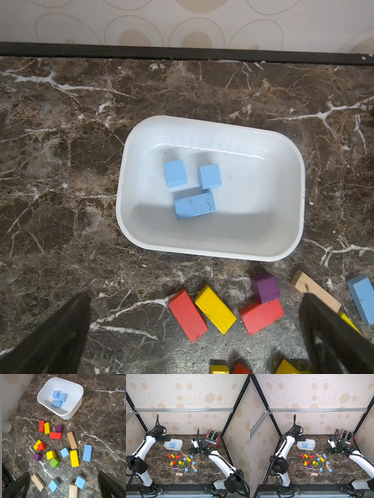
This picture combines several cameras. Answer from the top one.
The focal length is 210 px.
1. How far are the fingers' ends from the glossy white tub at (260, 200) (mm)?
269 mm
